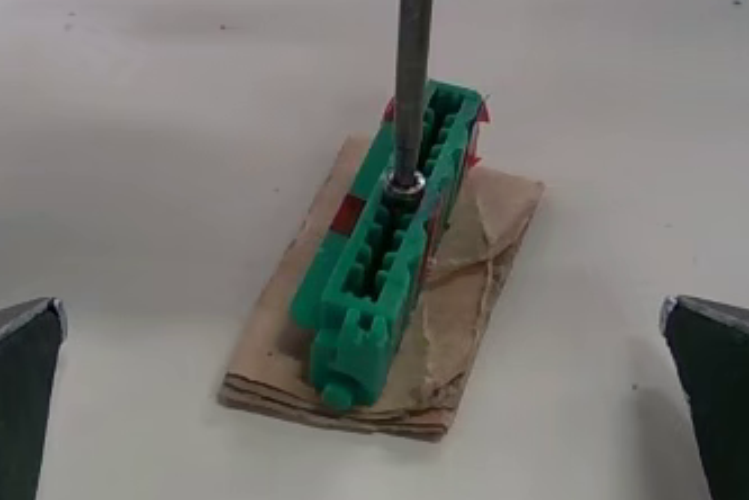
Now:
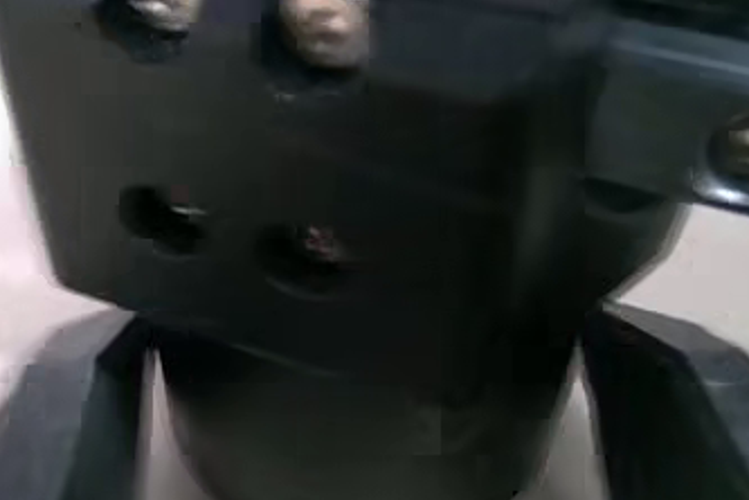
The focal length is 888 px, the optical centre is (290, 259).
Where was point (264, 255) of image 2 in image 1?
out of view
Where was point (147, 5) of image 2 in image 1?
out of view
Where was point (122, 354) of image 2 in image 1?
on the gripper
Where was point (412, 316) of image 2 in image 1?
out of view
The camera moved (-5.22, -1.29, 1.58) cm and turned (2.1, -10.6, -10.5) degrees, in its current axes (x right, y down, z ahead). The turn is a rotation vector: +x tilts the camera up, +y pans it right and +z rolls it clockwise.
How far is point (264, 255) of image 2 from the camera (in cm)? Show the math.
In image 1: out of view, so can't triangulate
Depth ≈ 6.3 cm
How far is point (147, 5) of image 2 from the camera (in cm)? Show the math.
In image 1: out of view, so can't triangulate
Depth ≈ 5.7 cm
